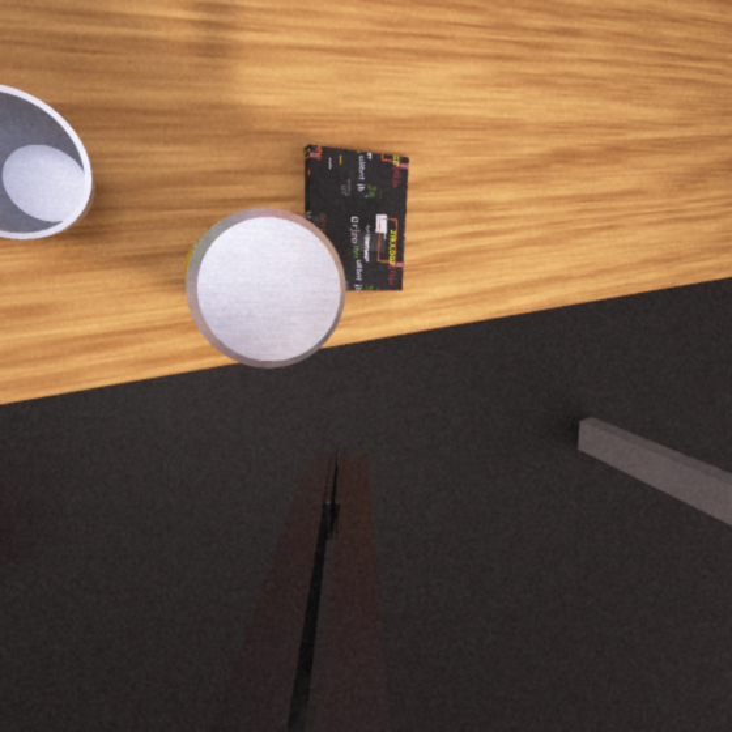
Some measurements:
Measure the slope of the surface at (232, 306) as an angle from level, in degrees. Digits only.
0
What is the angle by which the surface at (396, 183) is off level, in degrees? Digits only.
0
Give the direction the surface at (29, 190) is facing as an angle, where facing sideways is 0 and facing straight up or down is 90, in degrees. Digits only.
90
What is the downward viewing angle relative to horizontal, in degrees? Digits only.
63
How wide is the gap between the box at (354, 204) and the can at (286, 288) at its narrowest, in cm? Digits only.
1.2
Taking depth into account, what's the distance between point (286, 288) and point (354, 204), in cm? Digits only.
13.9
